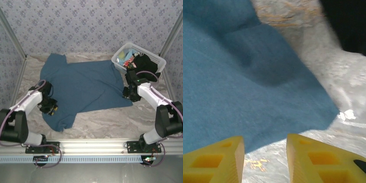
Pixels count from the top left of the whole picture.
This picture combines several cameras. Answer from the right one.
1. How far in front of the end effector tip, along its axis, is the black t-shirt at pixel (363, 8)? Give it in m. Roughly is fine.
0.06 m
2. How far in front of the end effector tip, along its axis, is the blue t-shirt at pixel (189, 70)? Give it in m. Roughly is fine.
0.07 m
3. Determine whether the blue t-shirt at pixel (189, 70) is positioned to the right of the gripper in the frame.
no
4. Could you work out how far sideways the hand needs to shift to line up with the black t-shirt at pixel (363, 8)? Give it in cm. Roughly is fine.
right: 7 cm
